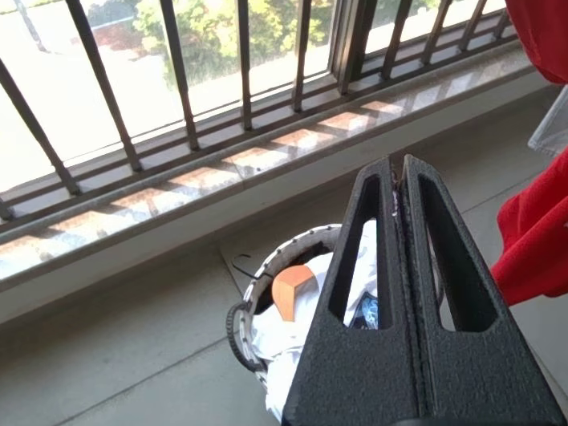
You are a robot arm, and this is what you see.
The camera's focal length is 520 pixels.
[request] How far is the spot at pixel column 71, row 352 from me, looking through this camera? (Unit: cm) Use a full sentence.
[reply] The z-distance from the camera to the spot at pixel column 71, row 352 is 143 centimetres.
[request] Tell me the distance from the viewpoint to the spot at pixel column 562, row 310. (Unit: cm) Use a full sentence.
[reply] The spot at pixel column 562, row 310 appears at a camera distance of 144 centimetres.
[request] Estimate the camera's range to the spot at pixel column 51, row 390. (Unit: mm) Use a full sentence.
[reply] The distance from the camera to the spot at pixel column 51, row 390 is 1392 millimetres.
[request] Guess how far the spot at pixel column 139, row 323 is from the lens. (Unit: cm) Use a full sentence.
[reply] Relative to the camera, the spot at pixel column 139, row 323 sits at a depth of 147 centimetres.
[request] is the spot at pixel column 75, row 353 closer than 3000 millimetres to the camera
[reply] yes
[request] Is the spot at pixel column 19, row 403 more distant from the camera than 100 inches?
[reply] no
